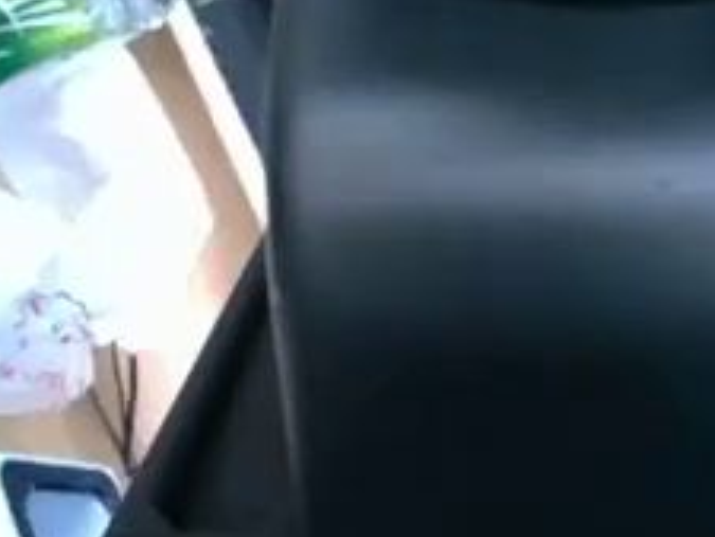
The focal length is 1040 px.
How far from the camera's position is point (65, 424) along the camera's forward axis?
626mm

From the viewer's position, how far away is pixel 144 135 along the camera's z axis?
25.93 inches

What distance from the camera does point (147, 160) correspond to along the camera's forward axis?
654 millimetres

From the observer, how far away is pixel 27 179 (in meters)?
0.661
